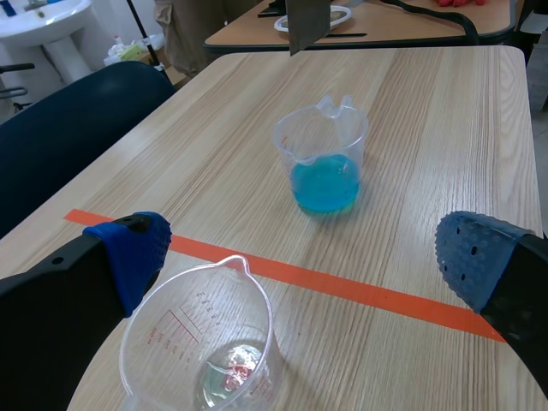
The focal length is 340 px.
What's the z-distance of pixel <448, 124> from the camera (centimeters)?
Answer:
approximately 43.6 cm
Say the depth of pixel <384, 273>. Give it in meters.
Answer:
approximately 0.300 m
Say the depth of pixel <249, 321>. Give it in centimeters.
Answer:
approximately 27.1 cm
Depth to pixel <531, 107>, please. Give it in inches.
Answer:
approximately 62.6 in
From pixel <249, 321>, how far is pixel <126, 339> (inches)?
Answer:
approximately 3.8 in
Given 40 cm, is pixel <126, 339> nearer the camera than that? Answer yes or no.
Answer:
yes
